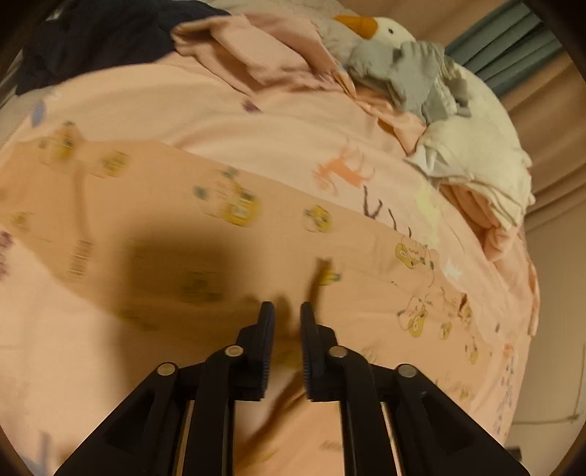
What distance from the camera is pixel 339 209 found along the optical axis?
0.671ft

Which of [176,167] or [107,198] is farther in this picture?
[176,167]

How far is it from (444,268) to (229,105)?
12.86 inches

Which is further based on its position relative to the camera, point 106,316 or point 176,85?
point 176,85

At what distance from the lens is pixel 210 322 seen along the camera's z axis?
0.419 ft

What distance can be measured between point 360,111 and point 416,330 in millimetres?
323

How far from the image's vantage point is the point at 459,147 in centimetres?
27.0

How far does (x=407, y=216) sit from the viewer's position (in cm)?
25.1

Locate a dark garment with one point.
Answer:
[91, 37]

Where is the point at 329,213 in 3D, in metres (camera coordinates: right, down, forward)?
(0.033, -0.034, 0.198)

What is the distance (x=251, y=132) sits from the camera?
0.588 feet

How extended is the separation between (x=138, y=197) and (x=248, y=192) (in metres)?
0.083

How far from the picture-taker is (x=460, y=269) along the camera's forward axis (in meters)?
0.284

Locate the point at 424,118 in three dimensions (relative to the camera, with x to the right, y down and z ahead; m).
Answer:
(0.238, -0.238, 0.303)

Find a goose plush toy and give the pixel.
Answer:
[388, 29]

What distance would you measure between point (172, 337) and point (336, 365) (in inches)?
3.83

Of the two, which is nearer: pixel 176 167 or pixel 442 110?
pixel 176 167

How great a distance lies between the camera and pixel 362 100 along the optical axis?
0.304 meters

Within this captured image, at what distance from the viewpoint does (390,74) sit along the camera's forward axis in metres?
0.249
